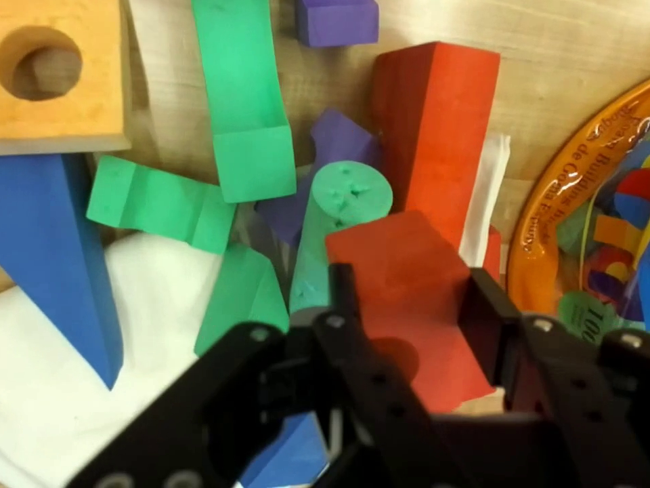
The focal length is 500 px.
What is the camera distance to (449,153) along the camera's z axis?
24.7 centimetres

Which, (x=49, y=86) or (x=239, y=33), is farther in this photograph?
(x=49, y=86)

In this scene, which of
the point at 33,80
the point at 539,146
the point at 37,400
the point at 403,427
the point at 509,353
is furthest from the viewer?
the point at 539,146

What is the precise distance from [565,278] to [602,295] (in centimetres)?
3.3

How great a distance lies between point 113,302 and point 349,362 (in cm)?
24.0

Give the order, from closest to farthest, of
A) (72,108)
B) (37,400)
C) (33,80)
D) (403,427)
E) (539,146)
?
(403,427)
(72,108)
(33,80)
(37,400)
(539,146)

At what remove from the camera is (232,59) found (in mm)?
249

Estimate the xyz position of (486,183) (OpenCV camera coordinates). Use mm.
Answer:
(96, -36, 295)

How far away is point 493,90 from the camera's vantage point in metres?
0.245

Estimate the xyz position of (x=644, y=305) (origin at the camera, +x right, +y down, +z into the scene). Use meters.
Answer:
(0.181, 0.035, 0.282)

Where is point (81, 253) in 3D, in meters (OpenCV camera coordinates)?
(-0.129, 0.005, 0.262)

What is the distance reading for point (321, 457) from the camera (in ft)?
1.062

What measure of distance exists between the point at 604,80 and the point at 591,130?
36 mm

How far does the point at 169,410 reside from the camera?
9.1cm

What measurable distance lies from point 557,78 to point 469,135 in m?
0.133

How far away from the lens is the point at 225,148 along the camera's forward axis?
0.757ft

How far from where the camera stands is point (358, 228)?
0.185m

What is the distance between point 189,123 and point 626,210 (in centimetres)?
26.6

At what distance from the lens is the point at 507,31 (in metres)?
0.312

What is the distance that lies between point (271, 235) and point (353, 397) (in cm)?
22.8

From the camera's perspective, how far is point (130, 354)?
0.321m

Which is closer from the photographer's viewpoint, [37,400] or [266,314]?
[266,314]

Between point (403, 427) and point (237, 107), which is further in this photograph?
point (237, 107)
